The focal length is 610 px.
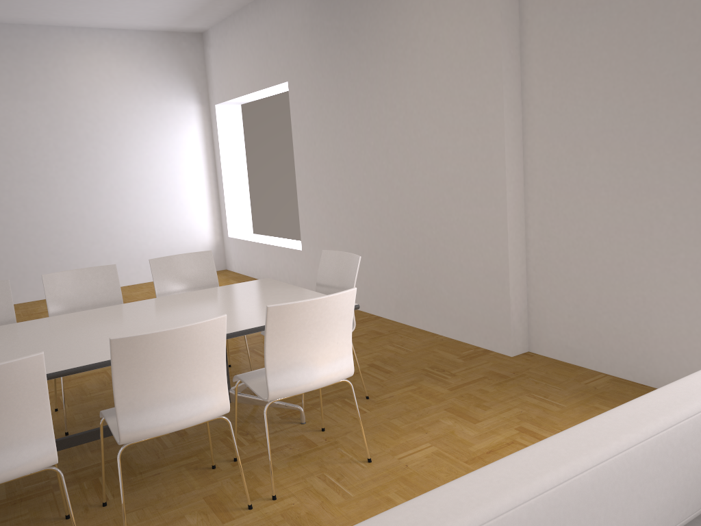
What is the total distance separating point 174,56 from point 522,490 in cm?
860

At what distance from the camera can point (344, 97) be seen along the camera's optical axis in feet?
19.4

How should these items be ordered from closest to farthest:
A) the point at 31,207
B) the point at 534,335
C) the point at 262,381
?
the point at 262,381
the point at 534,335
the point at 31,207

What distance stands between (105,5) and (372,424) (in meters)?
5.99

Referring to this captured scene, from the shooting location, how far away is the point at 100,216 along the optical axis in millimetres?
8295

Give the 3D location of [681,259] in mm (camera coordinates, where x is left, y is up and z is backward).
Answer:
(-1921, -56, -3522)

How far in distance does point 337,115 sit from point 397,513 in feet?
17.2

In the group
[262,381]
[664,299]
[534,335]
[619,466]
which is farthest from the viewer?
[534,335]

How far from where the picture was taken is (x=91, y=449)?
3.48 meters

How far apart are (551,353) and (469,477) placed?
3.39m

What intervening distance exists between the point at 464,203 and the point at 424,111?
33.8 inches

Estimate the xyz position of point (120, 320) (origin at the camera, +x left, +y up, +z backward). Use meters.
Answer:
(1.32, -0.40, -3.47)

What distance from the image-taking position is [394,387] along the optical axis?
409 cm

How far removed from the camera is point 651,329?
3.74 metres

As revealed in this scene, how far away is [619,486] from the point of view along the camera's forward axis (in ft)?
4.40

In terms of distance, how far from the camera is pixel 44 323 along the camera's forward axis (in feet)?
11.6

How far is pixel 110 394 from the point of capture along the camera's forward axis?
4331mm

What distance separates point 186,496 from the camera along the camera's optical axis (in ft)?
9.54

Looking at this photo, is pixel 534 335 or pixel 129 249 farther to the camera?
pixel 129 249

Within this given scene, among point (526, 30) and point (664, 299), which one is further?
point (526, 30)

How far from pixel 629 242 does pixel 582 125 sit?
0.82m

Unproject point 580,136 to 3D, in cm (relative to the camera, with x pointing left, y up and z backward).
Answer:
(-151, 74, -397)

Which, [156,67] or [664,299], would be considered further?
[156,67]
